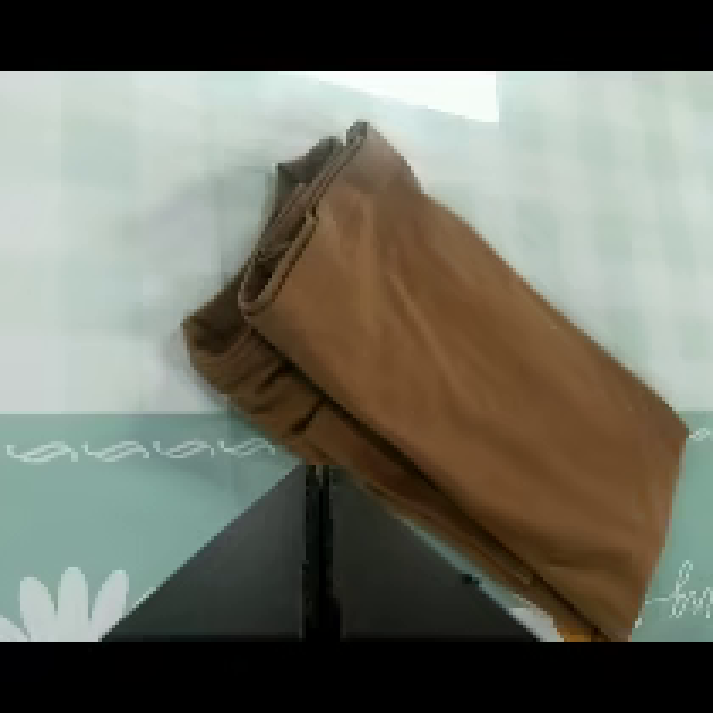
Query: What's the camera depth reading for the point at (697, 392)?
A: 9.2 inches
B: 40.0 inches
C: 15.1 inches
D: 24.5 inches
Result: D
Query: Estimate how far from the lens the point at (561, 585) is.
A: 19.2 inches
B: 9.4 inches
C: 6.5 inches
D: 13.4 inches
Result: A
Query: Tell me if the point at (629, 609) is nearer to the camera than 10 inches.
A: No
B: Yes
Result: A
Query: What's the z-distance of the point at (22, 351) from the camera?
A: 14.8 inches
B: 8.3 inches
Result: A
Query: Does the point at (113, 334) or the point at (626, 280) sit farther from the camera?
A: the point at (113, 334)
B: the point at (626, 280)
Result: B
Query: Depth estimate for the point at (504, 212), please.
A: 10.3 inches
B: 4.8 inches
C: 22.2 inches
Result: C
